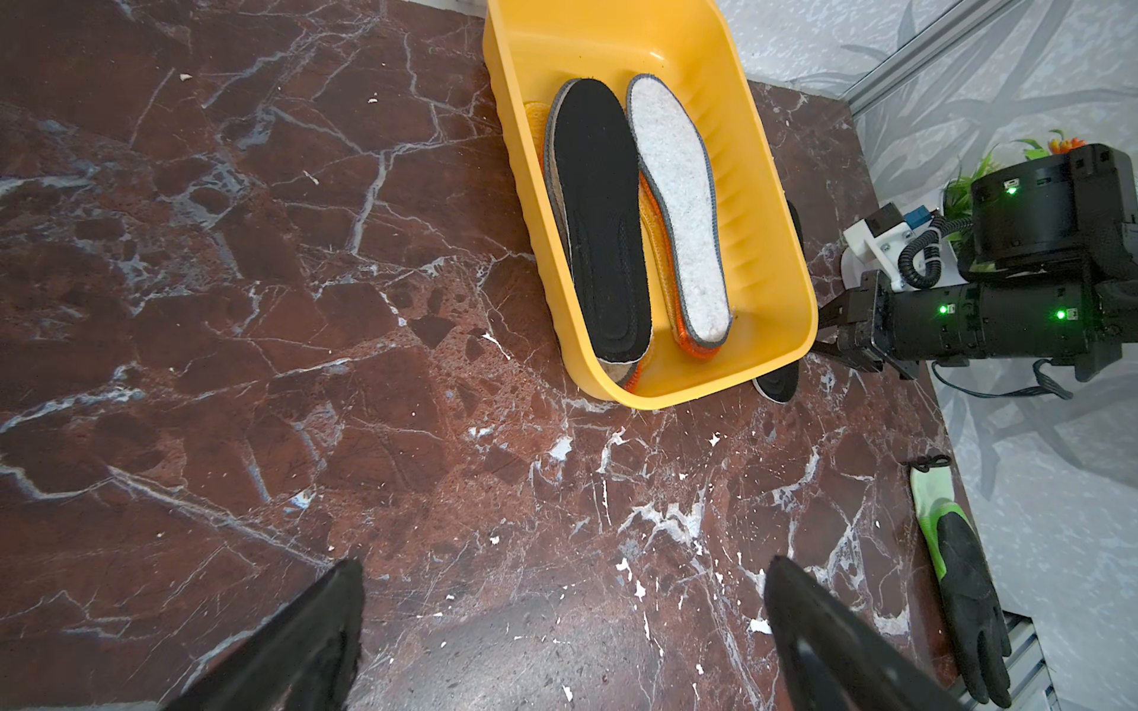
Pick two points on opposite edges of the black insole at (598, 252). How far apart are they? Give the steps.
True size ≈ 23.5 cm
Edge pixels: (584, 79), (608, 360)
Size in pixels = sqrt((608 - 584)^2 + (360 - 79)^2) = 282 px
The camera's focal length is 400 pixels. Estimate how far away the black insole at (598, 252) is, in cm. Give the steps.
Depth = focal length * true size / size in pixels = 400 * 23.5 / 282 = 33.3 cm
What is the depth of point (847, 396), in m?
0.471
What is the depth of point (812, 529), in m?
0.407
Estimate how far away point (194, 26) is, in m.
0.268
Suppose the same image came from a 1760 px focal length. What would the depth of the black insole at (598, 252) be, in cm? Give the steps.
Depth = focal length * true size / size in pixels = 1760 * 23.5 / 282 = 146.7 cm
